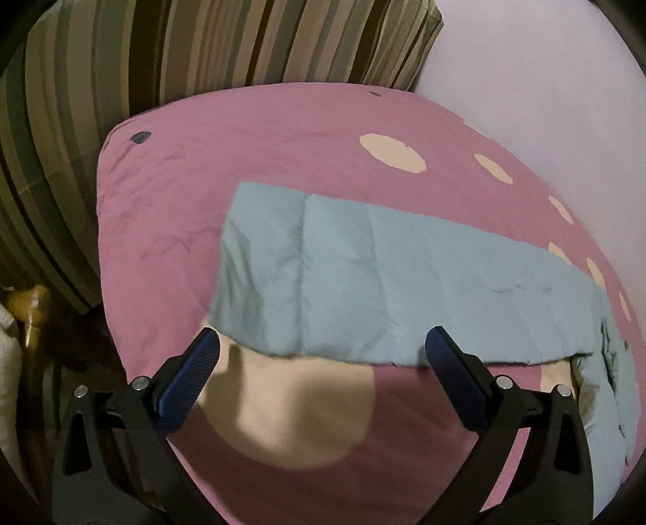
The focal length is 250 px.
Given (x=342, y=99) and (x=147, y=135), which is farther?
(x=342, y=99)

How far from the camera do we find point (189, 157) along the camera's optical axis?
22.3cm

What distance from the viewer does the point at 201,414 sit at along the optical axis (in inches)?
3.82

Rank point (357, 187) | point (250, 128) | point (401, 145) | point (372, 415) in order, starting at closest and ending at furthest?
point (372, 415), point (357, 187), point (250, 128), point (401, 145)

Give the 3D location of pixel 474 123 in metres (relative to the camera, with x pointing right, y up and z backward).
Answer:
(0.541, 0.506, -0.661)

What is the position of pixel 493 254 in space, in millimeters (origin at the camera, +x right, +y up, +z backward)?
(178, 11, -216)

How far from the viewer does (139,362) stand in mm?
103

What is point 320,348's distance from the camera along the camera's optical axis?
0.127 meters

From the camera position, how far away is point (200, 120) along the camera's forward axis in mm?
284

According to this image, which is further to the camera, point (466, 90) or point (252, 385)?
point (466, 90)

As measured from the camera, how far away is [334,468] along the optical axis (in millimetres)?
95

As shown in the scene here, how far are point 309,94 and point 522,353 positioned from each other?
21.48 inches

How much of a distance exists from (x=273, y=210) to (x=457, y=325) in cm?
15.1

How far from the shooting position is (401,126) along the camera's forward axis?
0.412 meters

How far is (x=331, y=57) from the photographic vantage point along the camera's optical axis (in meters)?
0.493

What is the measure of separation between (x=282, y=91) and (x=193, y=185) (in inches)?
14.26

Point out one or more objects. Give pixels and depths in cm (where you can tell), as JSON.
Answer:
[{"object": "striped curtain", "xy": [141, 60]}, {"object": "pale green quilted jacket", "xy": [363, 278], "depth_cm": 15.5}, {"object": "pink bed cover", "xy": [181, 181], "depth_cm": 19.7}]

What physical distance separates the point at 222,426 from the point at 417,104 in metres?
0.838
